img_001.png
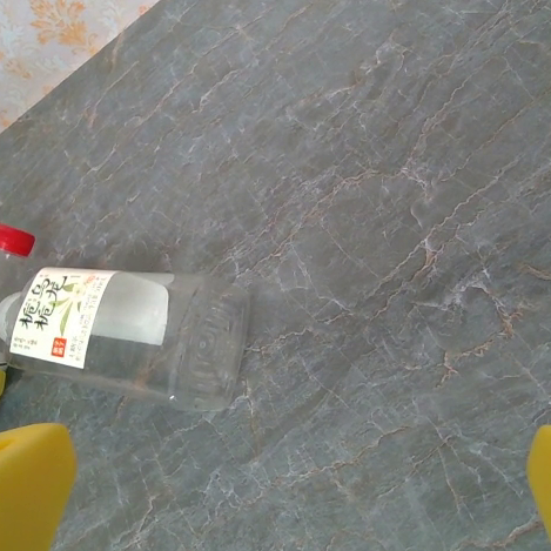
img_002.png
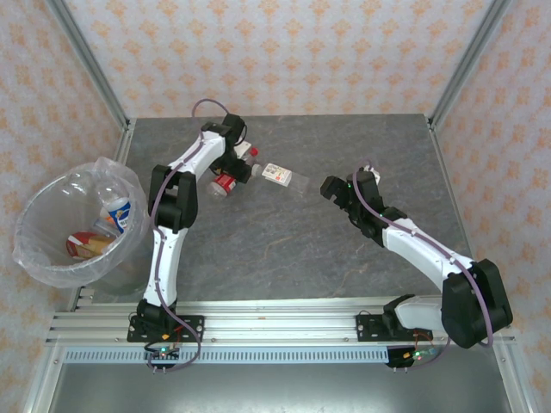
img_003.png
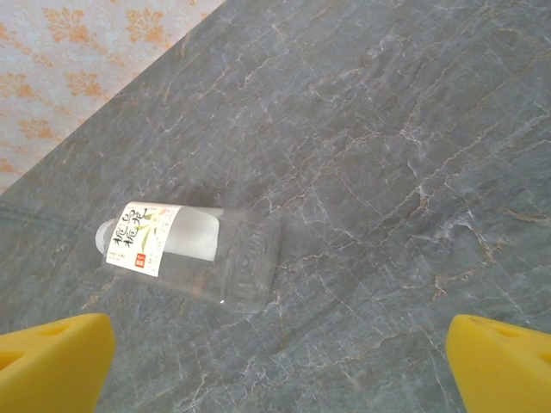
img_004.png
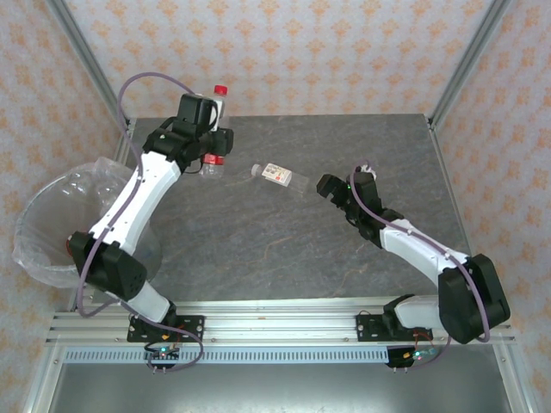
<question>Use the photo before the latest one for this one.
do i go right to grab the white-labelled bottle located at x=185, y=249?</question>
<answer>No.</answer>
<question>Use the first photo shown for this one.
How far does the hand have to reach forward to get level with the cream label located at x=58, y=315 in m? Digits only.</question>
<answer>0.166</answer>
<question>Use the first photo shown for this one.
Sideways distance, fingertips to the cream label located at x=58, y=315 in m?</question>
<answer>0.145 to the left</answer>
